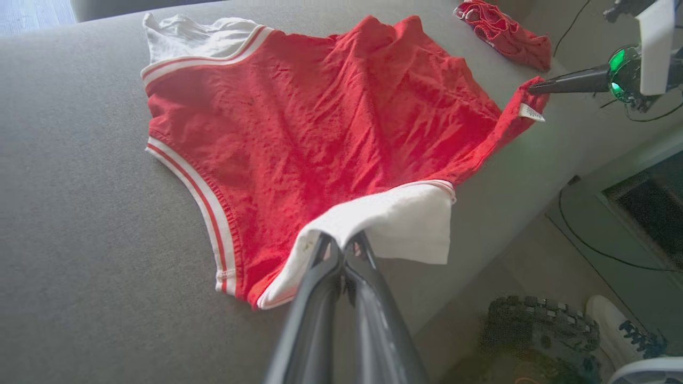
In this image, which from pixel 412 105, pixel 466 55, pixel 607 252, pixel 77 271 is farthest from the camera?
pixel 607 252

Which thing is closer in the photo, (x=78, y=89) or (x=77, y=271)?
(x=77, y=271)

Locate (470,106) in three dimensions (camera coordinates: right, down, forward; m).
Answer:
(0.178, -0.107, 0.351)

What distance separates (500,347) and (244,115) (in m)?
0.663

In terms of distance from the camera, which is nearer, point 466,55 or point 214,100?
point 214,100

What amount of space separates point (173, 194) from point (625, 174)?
104.4cm

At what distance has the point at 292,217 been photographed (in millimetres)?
222

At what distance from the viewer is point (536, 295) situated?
0.744 m

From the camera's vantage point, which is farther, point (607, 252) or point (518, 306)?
point (607, 252)

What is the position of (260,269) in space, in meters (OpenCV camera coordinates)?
(-0.060, 0.064, 0.199)

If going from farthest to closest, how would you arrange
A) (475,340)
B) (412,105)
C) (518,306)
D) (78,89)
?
(475,340), (518,306), (412,105), (78,89)

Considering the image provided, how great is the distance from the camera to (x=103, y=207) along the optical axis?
0.192 meters

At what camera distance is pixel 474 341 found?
2.060 feet

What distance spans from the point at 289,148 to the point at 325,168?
0.131 ft

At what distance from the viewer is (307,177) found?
0.801ft

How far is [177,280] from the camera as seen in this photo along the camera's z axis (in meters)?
0.183

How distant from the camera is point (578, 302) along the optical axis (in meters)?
0.765

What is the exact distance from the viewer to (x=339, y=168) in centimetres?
26.1

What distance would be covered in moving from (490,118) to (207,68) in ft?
1.157

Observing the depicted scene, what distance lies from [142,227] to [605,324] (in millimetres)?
1119

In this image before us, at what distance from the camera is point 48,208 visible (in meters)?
0.183

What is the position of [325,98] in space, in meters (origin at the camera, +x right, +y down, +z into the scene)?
(-0.016, -0.098, 0.296)

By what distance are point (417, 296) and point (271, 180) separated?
172 mm
